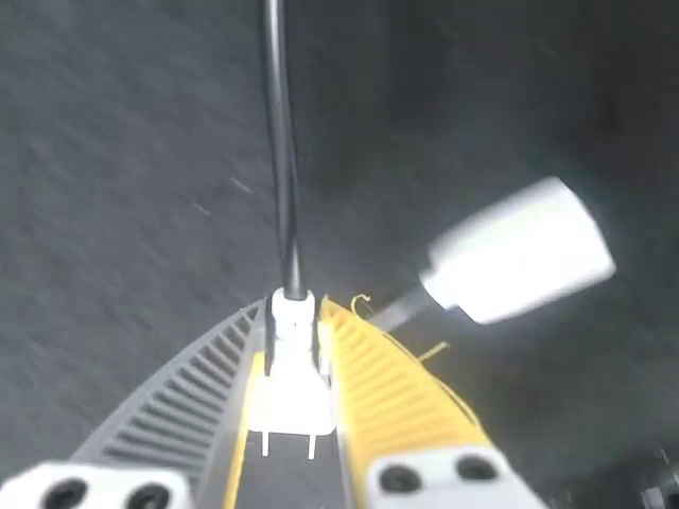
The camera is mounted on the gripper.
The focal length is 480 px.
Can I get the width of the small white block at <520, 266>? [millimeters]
59

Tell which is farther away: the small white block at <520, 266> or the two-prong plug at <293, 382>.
small white block

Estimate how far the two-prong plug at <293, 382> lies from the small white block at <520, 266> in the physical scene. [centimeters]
8.2

